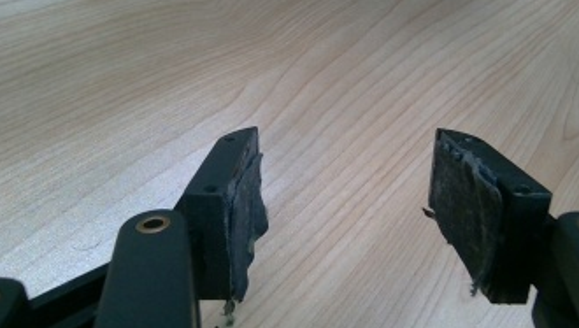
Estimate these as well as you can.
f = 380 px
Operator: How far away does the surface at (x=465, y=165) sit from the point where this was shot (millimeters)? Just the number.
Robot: 87
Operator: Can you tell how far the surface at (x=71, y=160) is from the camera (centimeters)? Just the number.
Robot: 13.9
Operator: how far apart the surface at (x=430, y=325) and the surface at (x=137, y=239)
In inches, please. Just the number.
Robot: 5.0
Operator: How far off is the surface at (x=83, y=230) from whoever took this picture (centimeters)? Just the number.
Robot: 13.1
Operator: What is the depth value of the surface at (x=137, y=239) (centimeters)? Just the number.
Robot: 6.8
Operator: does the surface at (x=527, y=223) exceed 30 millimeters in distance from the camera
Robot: yep
